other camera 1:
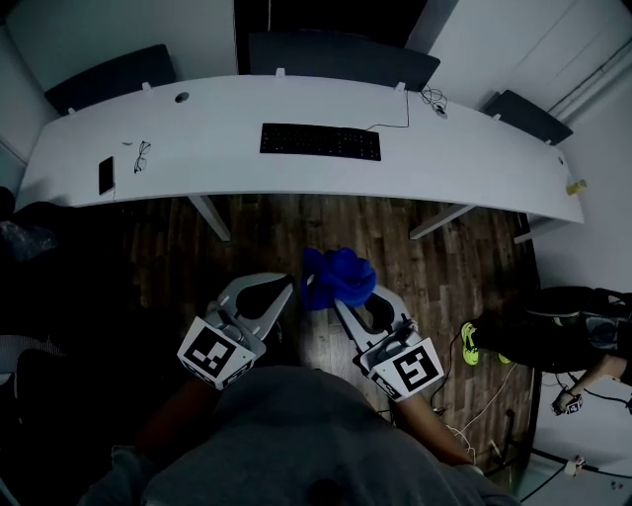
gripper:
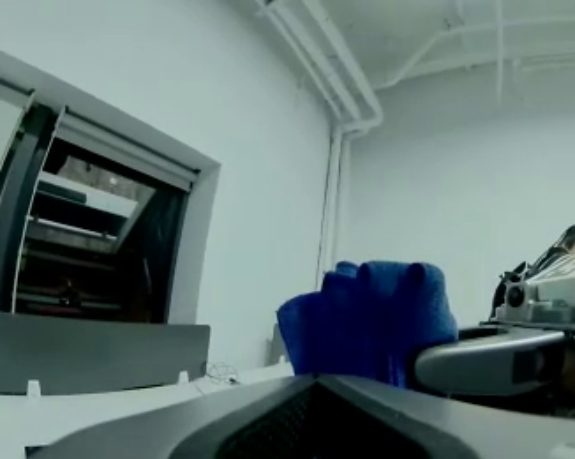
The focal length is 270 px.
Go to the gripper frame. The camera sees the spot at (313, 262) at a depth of 2.0 m.
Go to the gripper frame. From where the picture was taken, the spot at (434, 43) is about 2.1 m away.
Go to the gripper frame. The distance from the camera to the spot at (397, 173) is 2.2 m.
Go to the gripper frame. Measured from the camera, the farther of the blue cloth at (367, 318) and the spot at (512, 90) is the spot at (512, 90).
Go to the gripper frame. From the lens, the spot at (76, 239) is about 1.3 m away.
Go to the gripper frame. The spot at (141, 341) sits 0.9 m from the camera.
